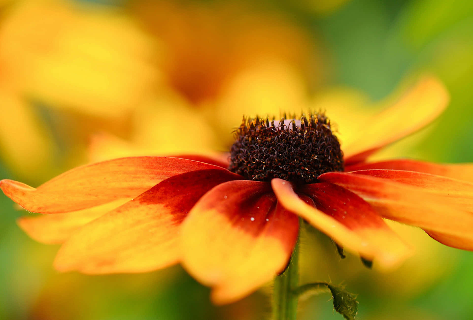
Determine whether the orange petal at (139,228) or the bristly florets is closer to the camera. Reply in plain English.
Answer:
The orange petal is the nearer one.
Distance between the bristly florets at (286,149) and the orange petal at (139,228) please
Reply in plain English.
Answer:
It's about 1.4 in.
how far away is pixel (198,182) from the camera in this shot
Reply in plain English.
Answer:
It's roughly 4.7 in from the lens.
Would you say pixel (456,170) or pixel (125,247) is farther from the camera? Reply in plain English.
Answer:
It would be pixel (456,170).
